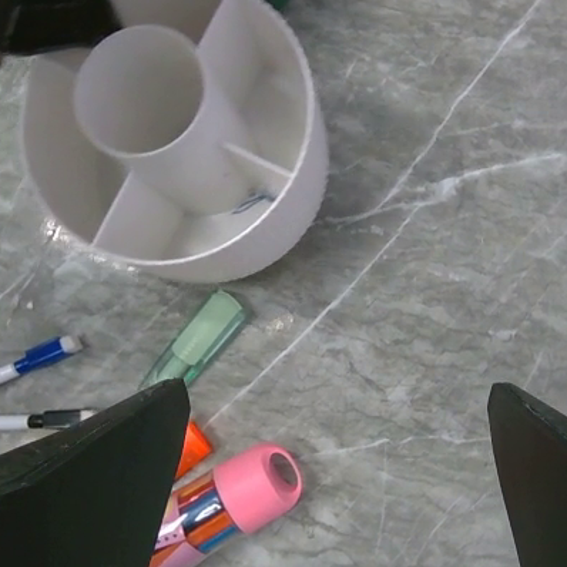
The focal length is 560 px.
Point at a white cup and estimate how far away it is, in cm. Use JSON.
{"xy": [151, 107], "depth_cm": 29.1}
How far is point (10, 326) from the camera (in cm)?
36.0
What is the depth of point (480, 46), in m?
0.39
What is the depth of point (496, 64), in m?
0.38
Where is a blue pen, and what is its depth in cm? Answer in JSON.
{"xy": [56, 349], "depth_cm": 34.6}
